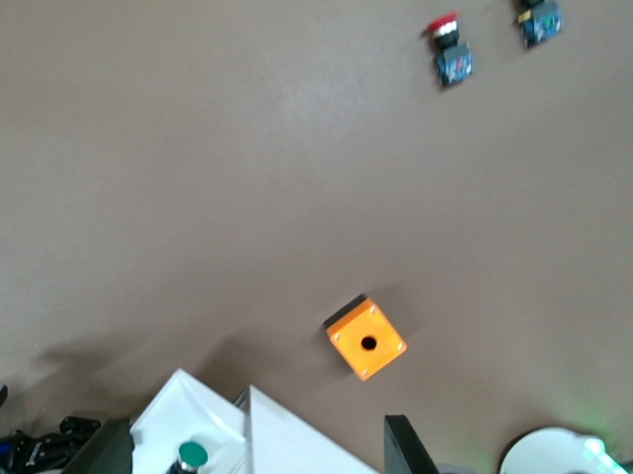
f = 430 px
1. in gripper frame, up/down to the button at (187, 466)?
Down: 23 centimetres
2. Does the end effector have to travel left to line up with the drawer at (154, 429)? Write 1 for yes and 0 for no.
1
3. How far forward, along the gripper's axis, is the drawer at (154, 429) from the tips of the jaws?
35 centimetres
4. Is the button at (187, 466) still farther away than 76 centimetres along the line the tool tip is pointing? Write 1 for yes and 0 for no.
0
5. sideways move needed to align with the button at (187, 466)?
Left: 11 centimetres
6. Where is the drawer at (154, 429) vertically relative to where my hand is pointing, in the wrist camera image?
Down: 18 centimetres
